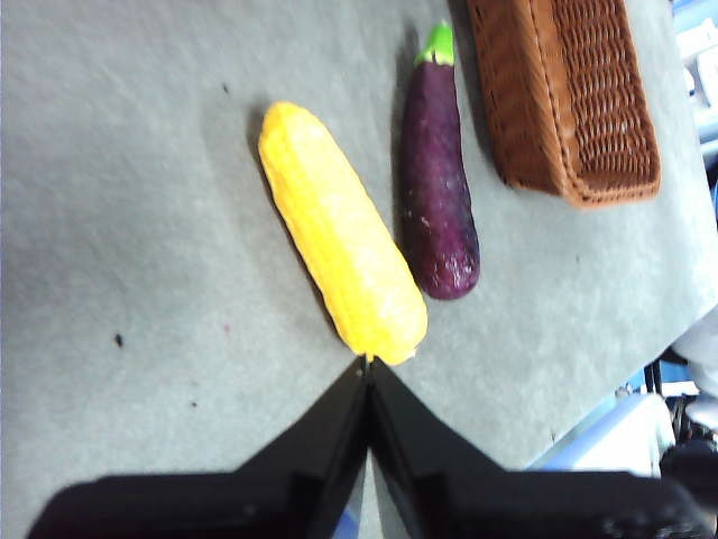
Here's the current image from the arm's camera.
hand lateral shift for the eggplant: right 40 mm
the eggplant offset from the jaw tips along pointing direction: 170 mm
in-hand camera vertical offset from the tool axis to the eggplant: up 18 mm
